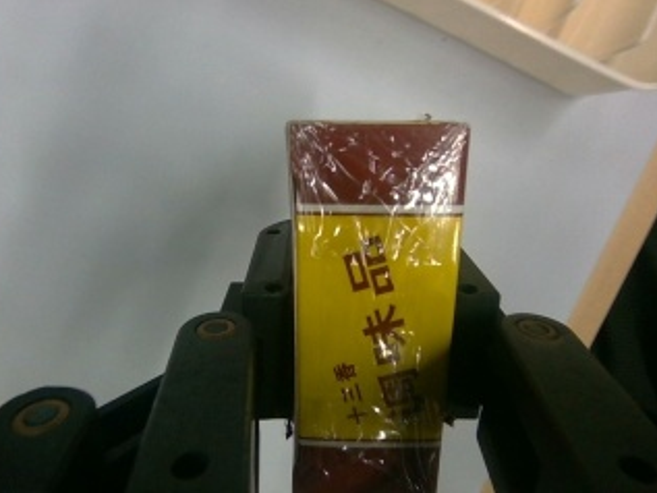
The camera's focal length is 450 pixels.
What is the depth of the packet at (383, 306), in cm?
7.5
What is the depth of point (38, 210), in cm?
22.4
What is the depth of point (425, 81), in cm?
23.2
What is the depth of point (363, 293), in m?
0.07
